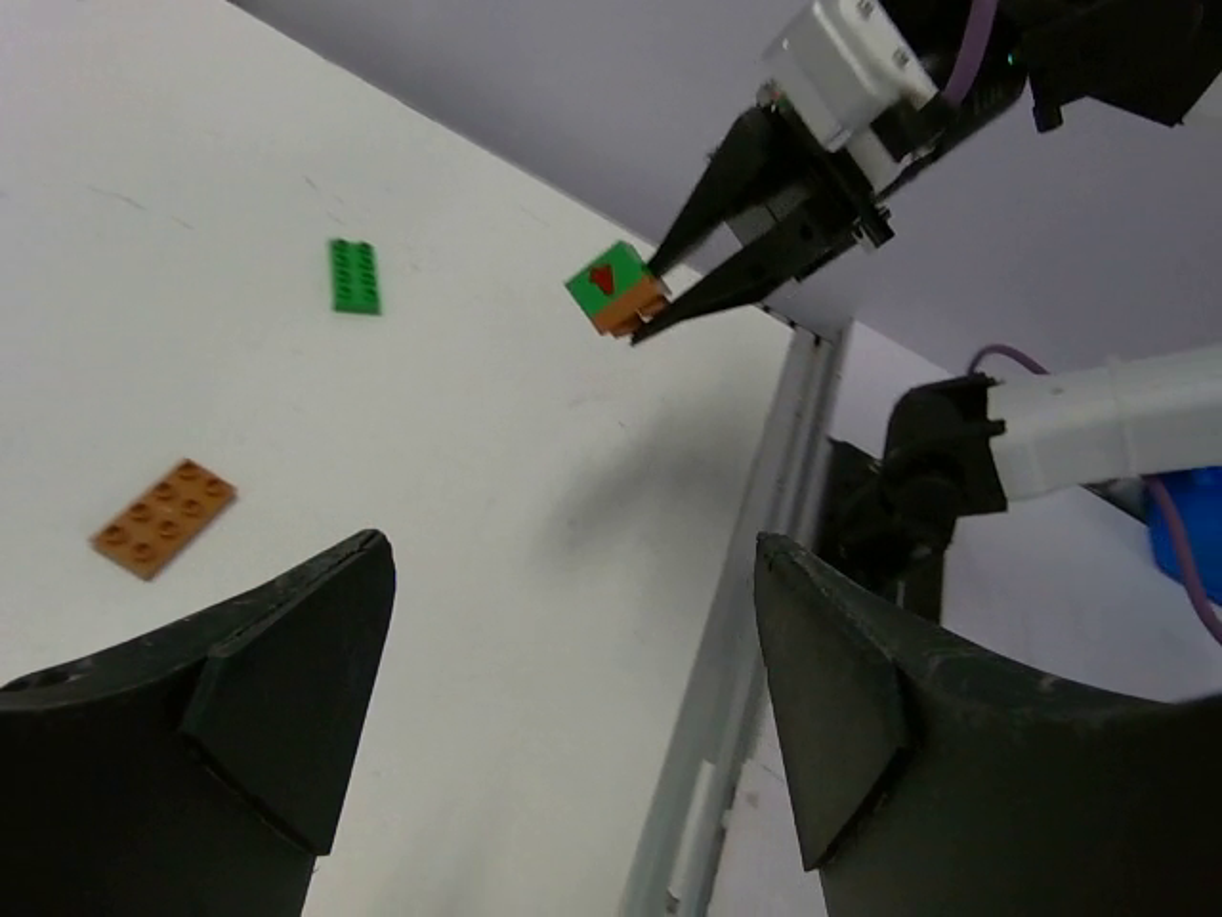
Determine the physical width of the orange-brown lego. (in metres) A grasp on the orange-brown lego requires a jaw opening of about 0.036 m.
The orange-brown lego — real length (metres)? In the real world, the longest dimension of the orange-brown lego is about 0.064 m.
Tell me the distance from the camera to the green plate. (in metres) Along the camera's viewing axis, the green plate is 0.523 m out.
